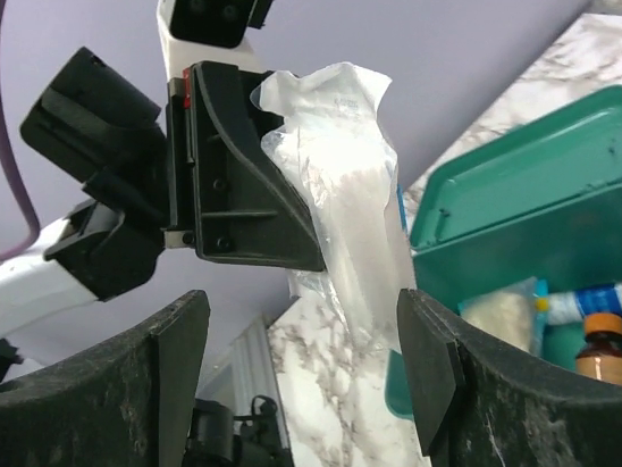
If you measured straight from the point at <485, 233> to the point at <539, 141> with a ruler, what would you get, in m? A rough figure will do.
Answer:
0.16 meters
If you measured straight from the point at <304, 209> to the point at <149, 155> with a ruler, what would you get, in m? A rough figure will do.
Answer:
0.14 meters
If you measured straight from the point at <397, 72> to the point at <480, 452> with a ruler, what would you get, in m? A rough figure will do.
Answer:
0.65 meters
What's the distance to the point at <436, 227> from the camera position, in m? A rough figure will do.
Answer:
0.47 meters
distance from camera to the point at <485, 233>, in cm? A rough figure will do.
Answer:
38 centimeters
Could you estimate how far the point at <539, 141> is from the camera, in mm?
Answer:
469 millimeters
